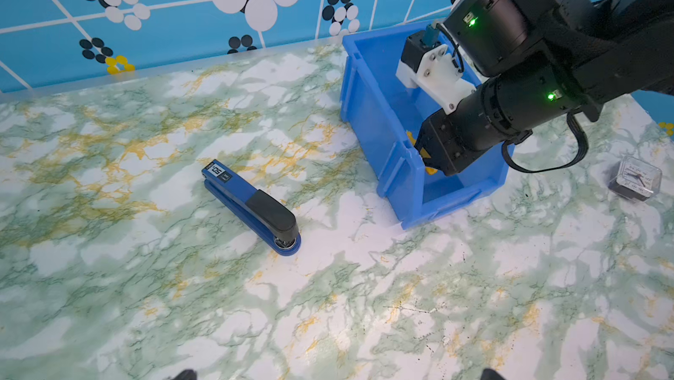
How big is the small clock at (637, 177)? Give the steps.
True size ≈ 6.7 cm
Endpoints: (628, 198), (645, 162)
Size in pixels = √((645 - 628)² + (198 - 162)²) = 40 px
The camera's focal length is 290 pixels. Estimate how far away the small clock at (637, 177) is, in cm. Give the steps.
Distance = focal length · true size / size in pixels = 290 · 6.7 / 40 = 48.6 cm
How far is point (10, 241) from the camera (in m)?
0.325
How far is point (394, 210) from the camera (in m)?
0.409
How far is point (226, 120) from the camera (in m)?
0.430
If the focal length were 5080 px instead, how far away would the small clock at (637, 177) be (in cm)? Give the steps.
Distance = focal length · true size / size in pixels = 5080 · 6.7 / 40 = 850.9 cm
